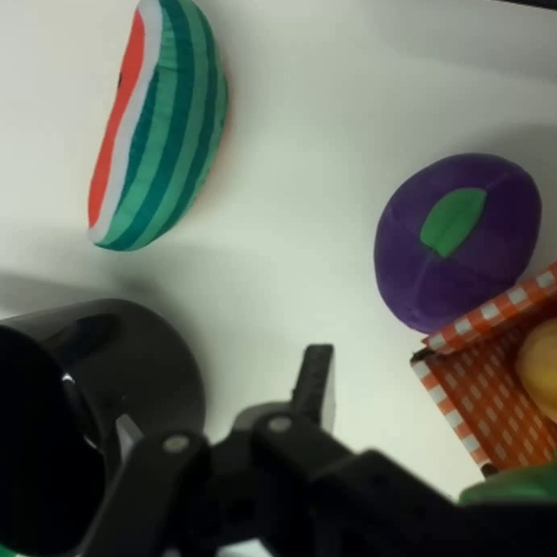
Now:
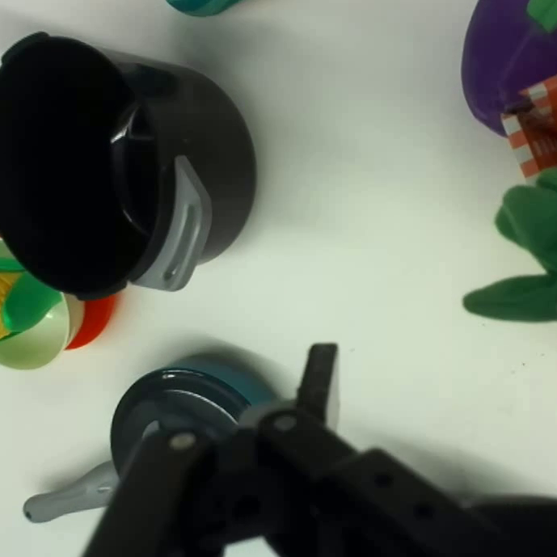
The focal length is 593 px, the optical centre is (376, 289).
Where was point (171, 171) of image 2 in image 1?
[113, 436]
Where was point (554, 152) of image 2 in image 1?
[469, 367]
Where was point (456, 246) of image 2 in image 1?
[408, 425]
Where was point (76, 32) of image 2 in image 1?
[15, 273]
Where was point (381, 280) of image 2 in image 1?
hidden
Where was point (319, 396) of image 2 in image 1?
on the gripper
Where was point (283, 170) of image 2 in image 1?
[231, 374]
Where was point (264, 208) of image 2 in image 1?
[219, 412]
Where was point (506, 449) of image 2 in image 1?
out of view
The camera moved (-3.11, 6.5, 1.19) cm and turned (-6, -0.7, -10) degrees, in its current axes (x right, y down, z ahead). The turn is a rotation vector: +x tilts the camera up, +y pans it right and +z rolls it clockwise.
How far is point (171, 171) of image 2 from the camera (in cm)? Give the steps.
In image 1: (113, 436)
Lens distortion: small
With the camera's turn undone = (113, 436) rotated by (6, 0.7, 10) degrees = (110, 325)
Disparity in y = 325 − 171 = 154 px
Pixels from centre = 325 − 289 = 36 px
Depth = (focal length × move down − pixels from centre × move ahead) ÷ disparity = (593 × 6.5 − 36 × 1.19) ÷ 154 = (3854.5 − 42.84) ÷ 154 = 3811.66 ÷ 154 = 24.8 cm
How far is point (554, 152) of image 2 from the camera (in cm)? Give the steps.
In image 1: (469, 367)
Lens distortion: small
With the camera's turn undone = (469, 367) rotated by (6, 0.7, 10) degrees = (466, 320)
Disparity in y = 320 − 152 = 168 px
Pixels from centre = 320 − 289 = 31 px
Depth = (focal length × move down − pixels from centre × move ahead) ÷ disparity = (593 × 6.5 − 31 × 1.19) ÷ 168 = (3854.5 − 36.89) ÷ 168 = 3817.61 ÷ 168 = 22.7 cm
